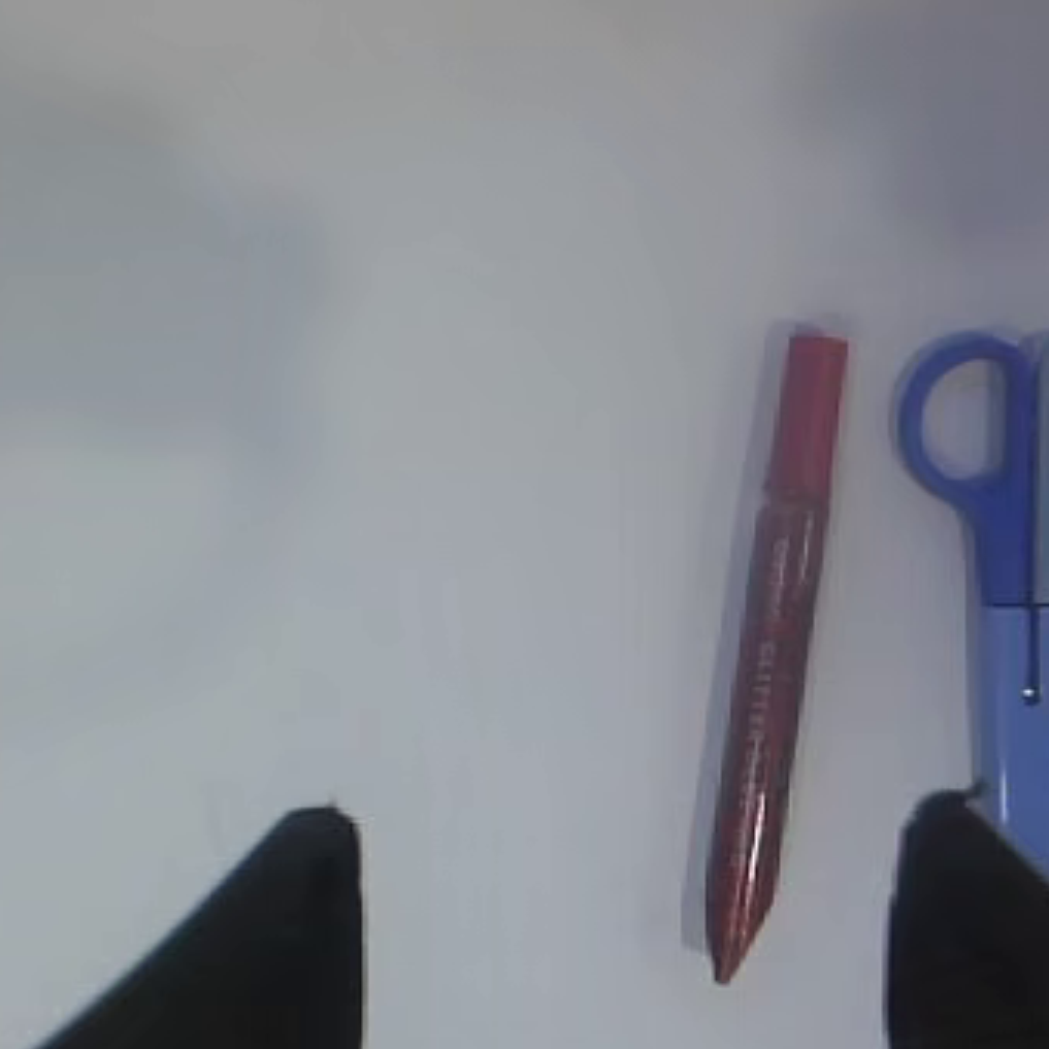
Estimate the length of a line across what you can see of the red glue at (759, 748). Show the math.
Actual size ≈ 12.9 cm
Edge pixels: (727, 980), (817, 336)
Size in pixels = sqrt((817 - 727)^2 + (980 - 336)^2) = 650 px
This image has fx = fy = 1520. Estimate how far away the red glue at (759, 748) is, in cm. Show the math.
Depth = focal length * actual size / size in pixels = 1520 * 12.9 / 650 = 30.2 cm
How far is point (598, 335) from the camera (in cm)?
30.7
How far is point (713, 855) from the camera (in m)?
0.31
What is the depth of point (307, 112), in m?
0.30
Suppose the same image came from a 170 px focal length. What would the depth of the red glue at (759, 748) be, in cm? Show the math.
Depth = focal length * actual size / size in pixels = 170 * 12.9 / 650 = 3.4 cm
